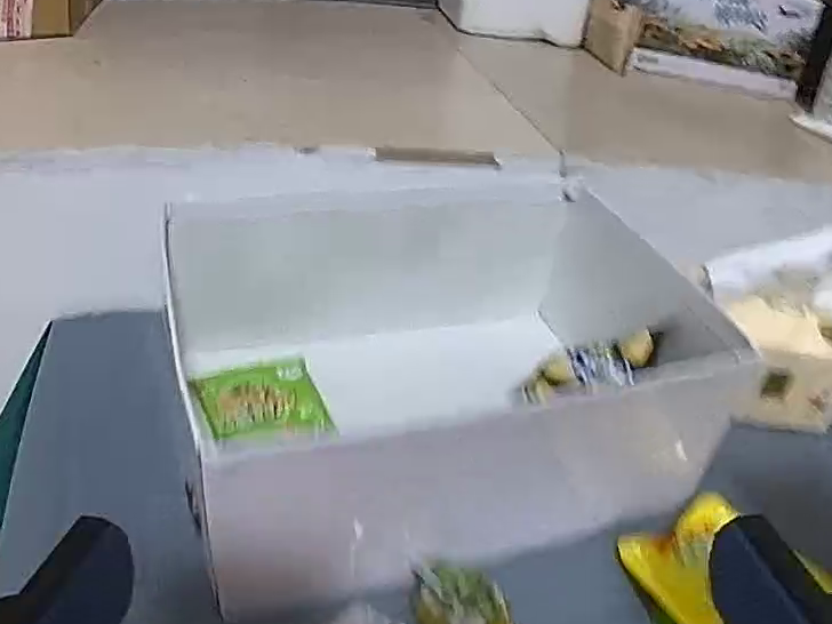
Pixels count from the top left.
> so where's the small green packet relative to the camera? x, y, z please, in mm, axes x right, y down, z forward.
-95, 47, 419
